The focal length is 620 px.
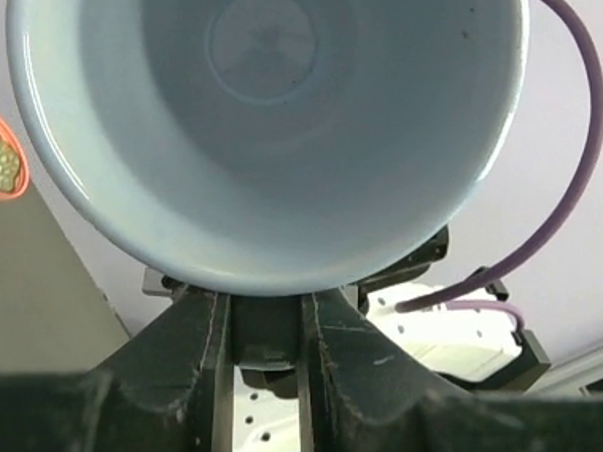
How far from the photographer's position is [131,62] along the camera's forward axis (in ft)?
0.45

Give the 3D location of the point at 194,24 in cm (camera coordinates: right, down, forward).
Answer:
(-2.6, -4.9, 14.8)

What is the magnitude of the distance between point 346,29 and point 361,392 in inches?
3.87

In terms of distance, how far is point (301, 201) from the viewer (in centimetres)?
13.6

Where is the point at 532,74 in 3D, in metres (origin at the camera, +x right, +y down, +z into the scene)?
(0.276, -0.183, 0.751)

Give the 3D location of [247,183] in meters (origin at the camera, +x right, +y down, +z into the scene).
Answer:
(-0.013, -0.010, 0.142)

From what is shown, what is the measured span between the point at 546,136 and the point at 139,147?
72.4 cm

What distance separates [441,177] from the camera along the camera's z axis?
12.0 cm

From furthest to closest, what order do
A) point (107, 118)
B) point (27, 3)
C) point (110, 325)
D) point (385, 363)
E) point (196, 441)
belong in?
point (110, 325) > point (107, 118) > point (27, 3) > point (385, 363) > point (196, 441)

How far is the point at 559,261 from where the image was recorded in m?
0.82

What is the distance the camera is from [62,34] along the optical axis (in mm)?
117

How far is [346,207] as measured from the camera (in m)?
0.13

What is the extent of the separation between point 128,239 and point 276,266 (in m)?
0.03

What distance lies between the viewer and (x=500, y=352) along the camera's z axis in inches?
19.06

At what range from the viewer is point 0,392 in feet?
0.11

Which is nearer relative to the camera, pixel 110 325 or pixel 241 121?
pixel 241 121

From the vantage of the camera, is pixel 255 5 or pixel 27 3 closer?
pixel 27 3

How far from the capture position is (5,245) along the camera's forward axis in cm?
64.1

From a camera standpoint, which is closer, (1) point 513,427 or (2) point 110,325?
(1) point 513,427

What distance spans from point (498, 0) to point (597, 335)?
835 mm

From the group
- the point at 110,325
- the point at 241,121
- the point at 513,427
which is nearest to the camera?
the point at 513,427

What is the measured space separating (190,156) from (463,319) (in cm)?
37.1

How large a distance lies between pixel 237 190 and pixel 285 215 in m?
0.01
